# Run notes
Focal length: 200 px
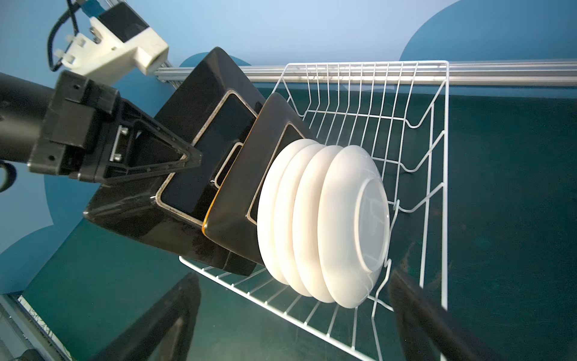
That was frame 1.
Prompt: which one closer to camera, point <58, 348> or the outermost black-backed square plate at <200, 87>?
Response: The outermost black-backed square plate at <200, 87>.

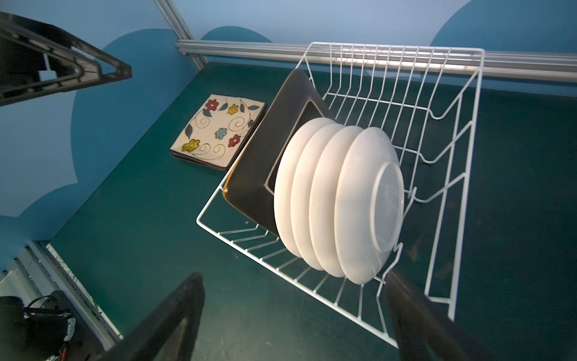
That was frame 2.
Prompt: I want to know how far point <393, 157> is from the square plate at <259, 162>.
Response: 18.2 centimetres.

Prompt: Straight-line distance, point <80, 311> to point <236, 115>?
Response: 51.3 centimetres.

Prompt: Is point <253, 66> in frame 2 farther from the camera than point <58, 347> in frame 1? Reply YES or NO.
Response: YES.

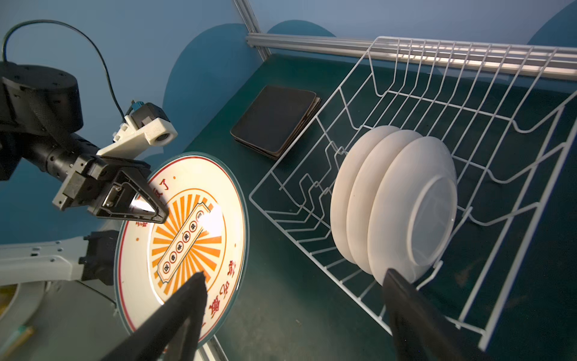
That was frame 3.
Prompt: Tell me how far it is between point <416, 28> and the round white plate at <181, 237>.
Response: 59.9 centimetres.

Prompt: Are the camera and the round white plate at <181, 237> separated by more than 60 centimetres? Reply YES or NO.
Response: NO.

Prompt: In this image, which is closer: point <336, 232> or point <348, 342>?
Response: Point <336, 232>.

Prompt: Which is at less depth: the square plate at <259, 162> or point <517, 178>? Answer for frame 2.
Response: The square plate at <259, 162>.

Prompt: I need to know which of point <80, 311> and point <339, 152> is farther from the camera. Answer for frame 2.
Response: Point <80, 311>.

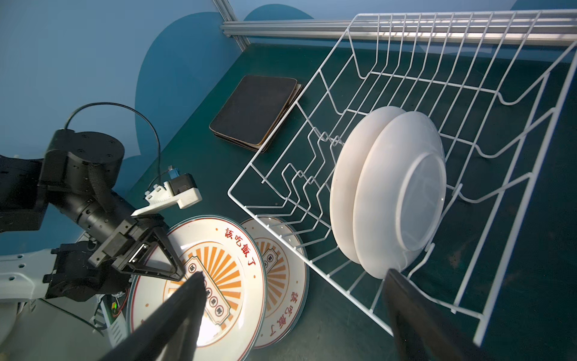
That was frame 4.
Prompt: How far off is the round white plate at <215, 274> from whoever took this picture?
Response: 30.2 centimetres.

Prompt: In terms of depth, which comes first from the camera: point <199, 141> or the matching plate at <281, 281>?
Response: The matching plate at <281, 281>.

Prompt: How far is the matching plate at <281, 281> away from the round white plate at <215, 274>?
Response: 11.3 centimetres.

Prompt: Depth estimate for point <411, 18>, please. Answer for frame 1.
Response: 39.6 centimetres.

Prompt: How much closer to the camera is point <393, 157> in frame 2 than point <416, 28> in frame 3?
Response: 18.1 centimetres.

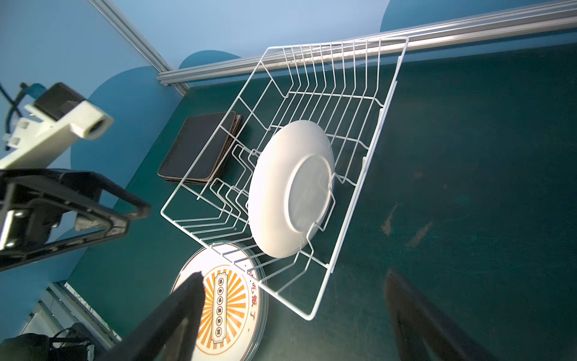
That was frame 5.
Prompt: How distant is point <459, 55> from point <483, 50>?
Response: 4.0 centimetres.

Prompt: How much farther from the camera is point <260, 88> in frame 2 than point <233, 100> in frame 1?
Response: 38.7 centimetres.

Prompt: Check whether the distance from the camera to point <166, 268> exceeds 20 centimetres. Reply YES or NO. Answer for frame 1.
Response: YES.

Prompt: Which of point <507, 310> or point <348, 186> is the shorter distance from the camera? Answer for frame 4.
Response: Point <348, 186>.

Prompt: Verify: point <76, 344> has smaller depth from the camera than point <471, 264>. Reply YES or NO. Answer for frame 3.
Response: NO.

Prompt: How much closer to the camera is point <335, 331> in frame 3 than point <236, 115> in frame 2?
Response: 24.5 centimetres.

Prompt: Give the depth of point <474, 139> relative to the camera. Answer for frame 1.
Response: 39.9 centimetres.

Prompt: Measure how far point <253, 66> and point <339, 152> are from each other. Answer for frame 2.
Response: 56.3 centimetres.

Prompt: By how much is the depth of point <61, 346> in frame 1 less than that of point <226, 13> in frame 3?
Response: 33.7 centimetres.

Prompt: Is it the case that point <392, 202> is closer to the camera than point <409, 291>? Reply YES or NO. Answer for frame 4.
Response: NO.

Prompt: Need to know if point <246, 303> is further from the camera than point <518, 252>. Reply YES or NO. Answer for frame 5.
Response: YES.

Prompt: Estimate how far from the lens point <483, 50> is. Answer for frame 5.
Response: 42.0 centimetres.

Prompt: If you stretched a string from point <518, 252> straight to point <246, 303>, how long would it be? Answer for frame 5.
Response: 40.2 centimetres.

